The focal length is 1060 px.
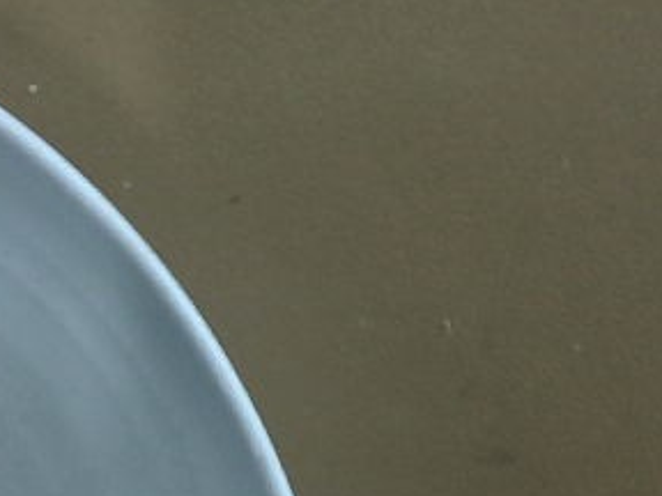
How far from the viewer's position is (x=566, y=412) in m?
0.168

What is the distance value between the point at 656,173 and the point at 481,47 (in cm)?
3.3

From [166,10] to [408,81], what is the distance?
4.1 cm

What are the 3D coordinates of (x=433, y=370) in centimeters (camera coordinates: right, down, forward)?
(1.6, 1.9, 16.9)

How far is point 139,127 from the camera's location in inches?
6.72

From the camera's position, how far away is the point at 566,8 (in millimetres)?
168

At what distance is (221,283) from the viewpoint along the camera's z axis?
170mm

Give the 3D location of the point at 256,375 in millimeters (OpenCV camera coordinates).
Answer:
(-12, 20, 170)

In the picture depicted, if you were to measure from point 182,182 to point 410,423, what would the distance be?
0.174 feet

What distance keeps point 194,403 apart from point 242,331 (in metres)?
0.019

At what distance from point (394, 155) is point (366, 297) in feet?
0.075

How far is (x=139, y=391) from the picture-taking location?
0.160 meters

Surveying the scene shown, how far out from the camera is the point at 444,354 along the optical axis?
0.169 m

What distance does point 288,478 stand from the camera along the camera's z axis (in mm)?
170

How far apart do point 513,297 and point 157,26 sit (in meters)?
0.071

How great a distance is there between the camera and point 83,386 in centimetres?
16.4

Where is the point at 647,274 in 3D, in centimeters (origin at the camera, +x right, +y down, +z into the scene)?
(4.9, 0.4, 16.7)

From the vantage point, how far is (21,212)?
15.8cm
